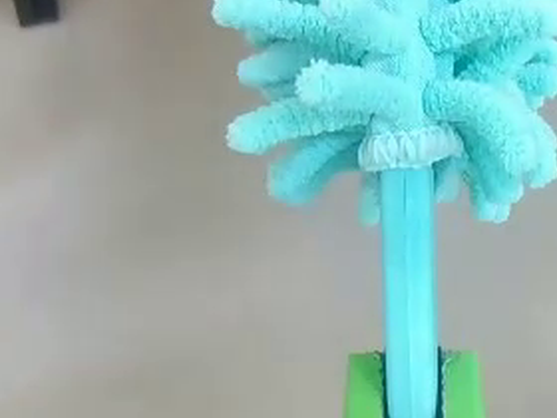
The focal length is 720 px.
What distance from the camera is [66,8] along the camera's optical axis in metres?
0.389

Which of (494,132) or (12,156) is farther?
(12,156)

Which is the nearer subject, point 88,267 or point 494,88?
point 494,88

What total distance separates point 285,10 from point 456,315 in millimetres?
346

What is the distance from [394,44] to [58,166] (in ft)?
0.994

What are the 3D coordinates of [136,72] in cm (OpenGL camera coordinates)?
(-8.1, 7.5, -39.6)

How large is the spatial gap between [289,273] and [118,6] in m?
0.180

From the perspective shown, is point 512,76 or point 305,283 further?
point 305,283

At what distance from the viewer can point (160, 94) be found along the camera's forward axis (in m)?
0.398

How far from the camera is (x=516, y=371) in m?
0.437

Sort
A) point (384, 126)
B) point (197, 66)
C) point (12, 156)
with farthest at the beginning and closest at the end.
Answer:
1. point (197, 66)
2. point (12, 156)
3. point (384, 126)

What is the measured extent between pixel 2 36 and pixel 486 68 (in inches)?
13.00

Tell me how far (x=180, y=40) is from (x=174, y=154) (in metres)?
0.065

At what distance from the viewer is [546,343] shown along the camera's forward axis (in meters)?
0.443

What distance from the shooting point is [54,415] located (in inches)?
14.54

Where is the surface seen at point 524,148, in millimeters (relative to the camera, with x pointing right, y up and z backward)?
(42, 10, -118)

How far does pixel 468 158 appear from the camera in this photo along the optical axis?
0.127m

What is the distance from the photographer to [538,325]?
0.443m

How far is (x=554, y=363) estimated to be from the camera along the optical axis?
1.454 ft

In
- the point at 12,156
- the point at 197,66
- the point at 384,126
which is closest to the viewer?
the point at 384,126

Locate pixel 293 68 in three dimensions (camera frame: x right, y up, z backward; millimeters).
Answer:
(2, 24, -121)

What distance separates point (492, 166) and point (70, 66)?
312mm

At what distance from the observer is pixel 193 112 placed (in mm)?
402
